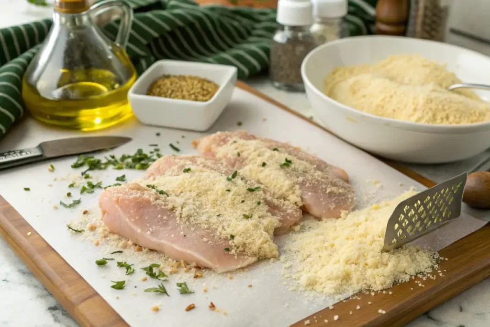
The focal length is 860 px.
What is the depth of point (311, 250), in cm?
70.3
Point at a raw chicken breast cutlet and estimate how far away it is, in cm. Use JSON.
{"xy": [199, 213], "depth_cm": 71.9}
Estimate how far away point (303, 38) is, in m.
0.997
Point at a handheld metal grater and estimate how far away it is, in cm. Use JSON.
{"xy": [425, 212], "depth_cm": 70.4}
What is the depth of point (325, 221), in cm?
75.1
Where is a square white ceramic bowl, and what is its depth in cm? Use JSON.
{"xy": [180, 107], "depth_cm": 88.6}
